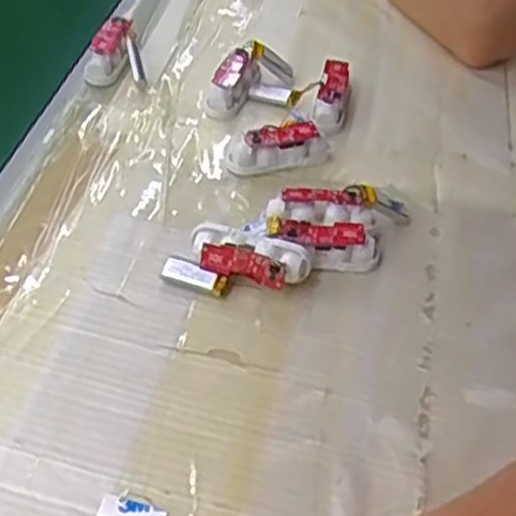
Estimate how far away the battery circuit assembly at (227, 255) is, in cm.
41.9
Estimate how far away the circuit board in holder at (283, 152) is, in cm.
48.3
